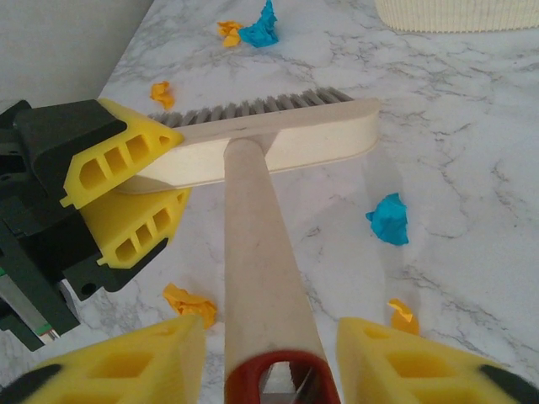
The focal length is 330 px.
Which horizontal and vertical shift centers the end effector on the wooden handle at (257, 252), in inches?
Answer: left 0.2 inches / up 0.8 inches
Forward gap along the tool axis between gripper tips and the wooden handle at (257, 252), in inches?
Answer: 0.4 inches
